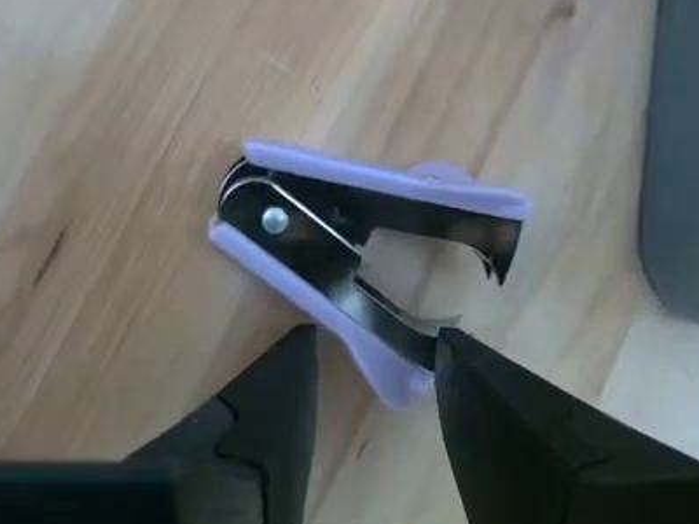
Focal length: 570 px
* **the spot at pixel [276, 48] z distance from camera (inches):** 4.2
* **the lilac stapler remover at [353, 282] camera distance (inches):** 4.2
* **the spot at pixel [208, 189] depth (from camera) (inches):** 4.1
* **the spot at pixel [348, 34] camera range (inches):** 4.4
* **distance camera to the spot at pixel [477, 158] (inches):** 4.8
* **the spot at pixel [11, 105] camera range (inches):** 3.6
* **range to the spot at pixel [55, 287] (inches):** 3.8
